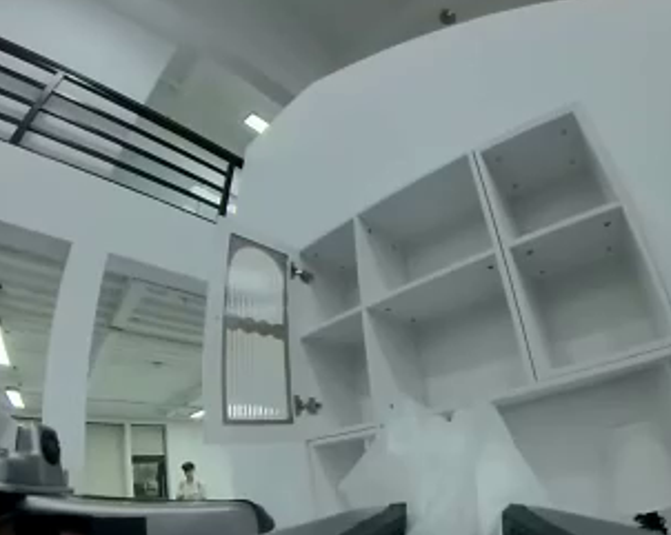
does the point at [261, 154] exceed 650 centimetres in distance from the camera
no
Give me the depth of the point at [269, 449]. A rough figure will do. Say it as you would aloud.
one hundred fifty-seven centimetres
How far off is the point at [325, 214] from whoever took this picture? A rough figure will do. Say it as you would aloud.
one hundred seventy-two centimetres
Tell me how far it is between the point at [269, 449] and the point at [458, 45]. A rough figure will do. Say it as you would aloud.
two hundred twenty-four centimetres
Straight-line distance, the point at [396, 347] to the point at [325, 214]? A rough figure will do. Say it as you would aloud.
ninety-four centimetres
